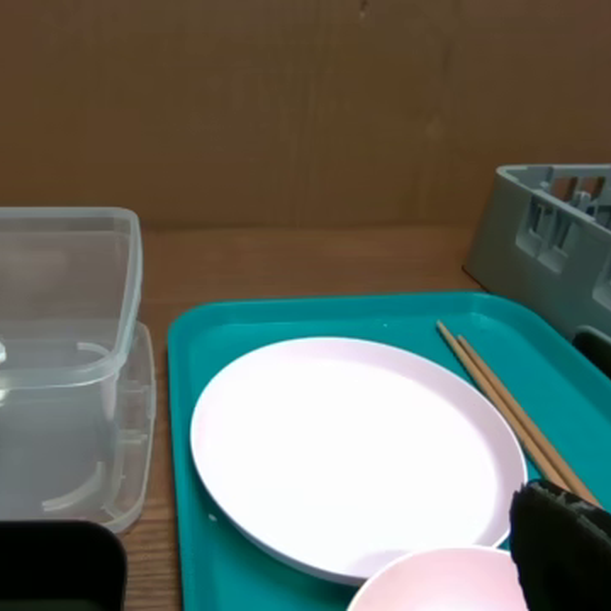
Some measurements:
<question>If the robot's rightward approach in the camera view was meant to end in line with the chopstick seen at (542, 450), which error did it make, stopped short or overshot?</question>
<answer>stopped short</answer>
<question>If the chopstick seen at (542, 450) is the target, is a rightward correction in the camera view the wrong move?</question>
<answer>no</answer>
